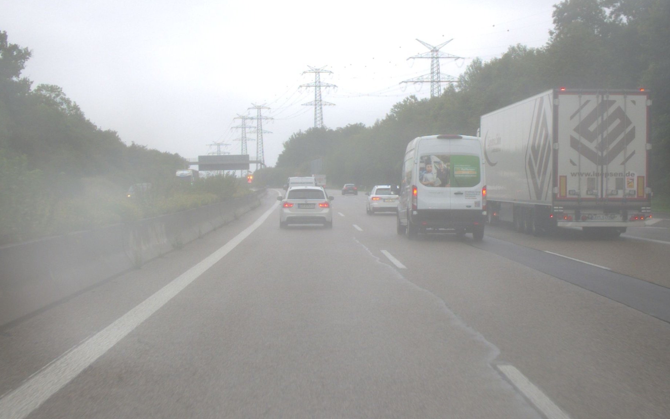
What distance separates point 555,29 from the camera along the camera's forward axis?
104 ft

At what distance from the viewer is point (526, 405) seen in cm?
881

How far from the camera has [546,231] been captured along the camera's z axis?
3209cm

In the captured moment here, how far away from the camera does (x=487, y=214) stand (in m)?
31.5

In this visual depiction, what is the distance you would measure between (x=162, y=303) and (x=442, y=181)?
53.3ft

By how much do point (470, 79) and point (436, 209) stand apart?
11.3ft

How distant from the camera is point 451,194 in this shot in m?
31.3

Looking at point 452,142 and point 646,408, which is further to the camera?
point 452,142

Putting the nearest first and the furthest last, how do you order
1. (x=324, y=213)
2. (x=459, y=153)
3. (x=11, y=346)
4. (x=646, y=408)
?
1. (x=646, y=408)
2. (x=11, y=346)
3. (x=459, y=153)
4. (x=324, y=213)

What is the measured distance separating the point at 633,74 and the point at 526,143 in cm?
319

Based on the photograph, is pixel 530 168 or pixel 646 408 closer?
pixel 646 408

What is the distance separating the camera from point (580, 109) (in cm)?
3183

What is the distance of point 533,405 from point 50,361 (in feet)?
14.3

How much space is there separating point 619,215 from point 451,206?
4433 mm

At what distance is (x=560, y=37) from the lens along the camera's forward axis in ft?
104

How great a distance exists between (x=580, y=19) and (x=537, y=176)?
4.07m

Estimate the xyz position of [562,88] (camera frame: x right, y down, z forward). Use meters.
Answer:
(5.80, -3.06, 31.92)

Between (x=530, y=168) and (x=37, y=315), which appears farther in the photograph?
(x=530, y=168)

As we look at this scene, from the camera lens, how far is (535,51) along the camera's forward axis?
105ft

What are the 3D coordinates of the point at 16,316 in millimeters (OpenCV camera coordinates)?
(-3244, 1083, 12760)

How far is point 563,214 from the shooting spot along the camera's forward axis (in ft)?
105

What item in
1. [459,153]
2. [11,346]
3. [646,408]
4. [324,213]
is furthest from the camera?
[324,213]

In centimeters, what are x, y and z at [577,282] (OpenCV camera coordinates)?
(613, 183, 3185)
